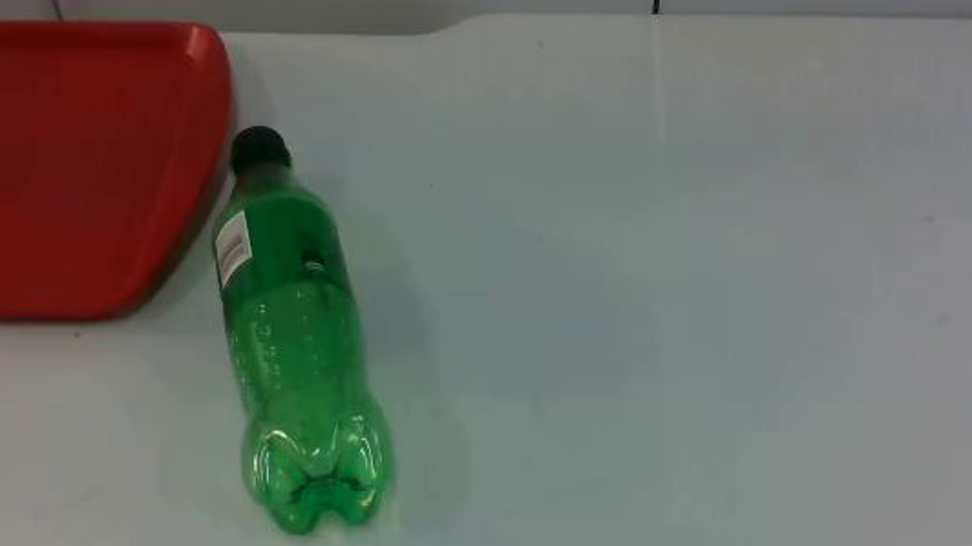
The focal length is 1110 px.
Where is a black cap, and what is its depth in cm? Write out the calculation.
Position in the image: (258, 143)
Opposite edges: (232, 152), (283, 145)
Size in pixels = √((283 − 232)² + (152 − 145)²) = 51 px
Actual size ≈ 2.6 cm
Distance from the camera = focal length × actual size / size in pixels = 1110 × 2.6 / 51 = 56.6 cm
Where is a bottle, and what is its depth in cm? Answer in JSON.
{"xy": [315, 453], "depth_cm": 44.8}
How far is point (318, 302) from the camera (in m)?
0.485
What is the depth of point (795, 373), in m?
0.530
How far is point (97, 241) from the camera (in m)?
0.594
